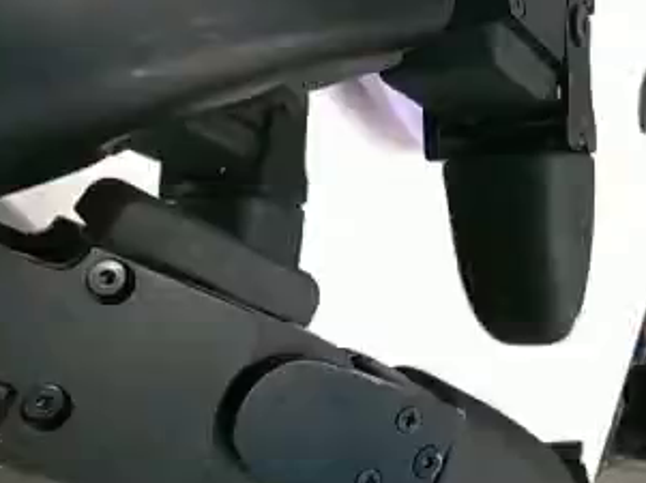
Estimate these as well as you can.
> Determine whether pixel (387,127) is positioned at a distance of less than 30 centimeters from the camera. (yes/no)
no
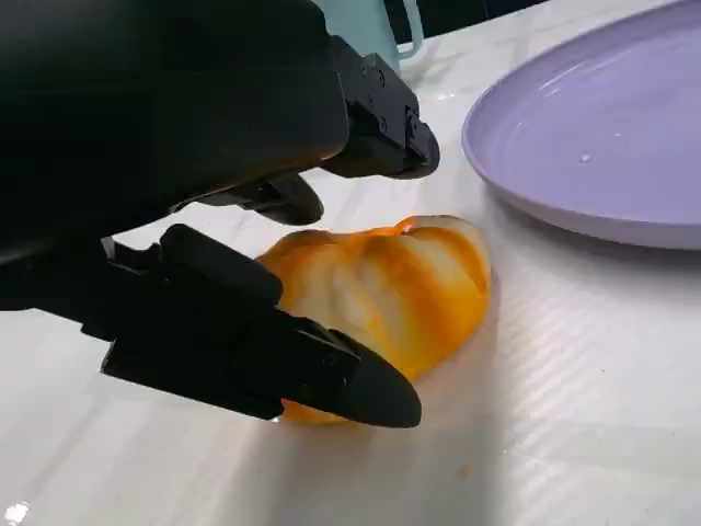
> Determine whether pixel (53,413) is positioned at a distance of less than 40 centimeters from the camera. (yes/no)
yes
